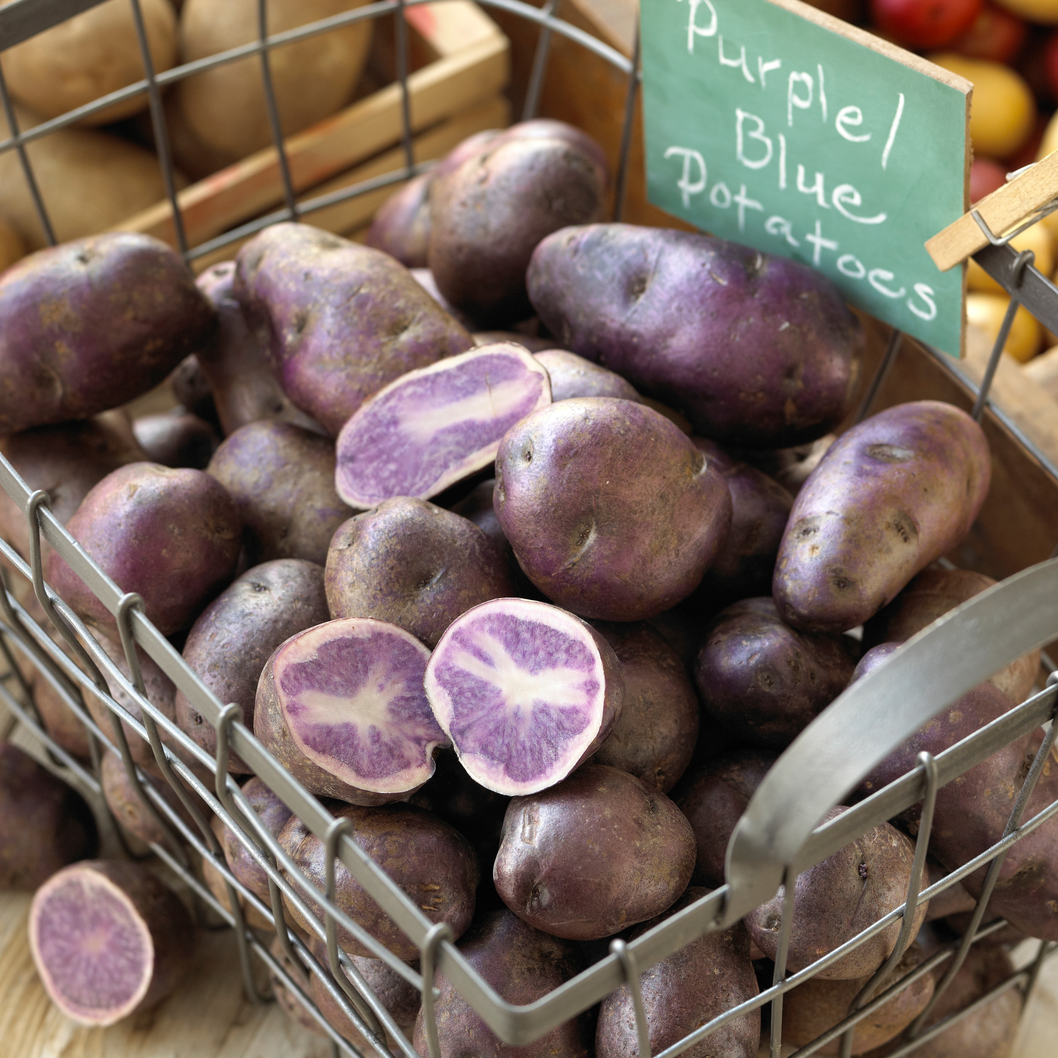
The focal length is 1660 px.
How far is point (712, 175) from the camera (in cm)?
52.4
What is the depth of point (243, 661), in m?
0.45
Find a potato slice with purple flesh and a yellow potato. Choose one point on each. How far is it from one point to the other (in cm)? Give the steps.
Potato slice with purple flesh: pixel (438, 423), depth ≈ 47.2 cm
Yellow potato: pixel (995, 104), depth ≈ 72.6 cm
Offset in the image plane ≈ 27.7 cm
Depth offset = 72.6 - 47.2 = 25.4 cm
Straight-line distance = sqrt(offset in the image plane^2 + depth offset^2) = sqrt(27.7^2 + 25.4^2) = 37.6 cm
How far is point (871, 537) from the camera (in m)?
0.45
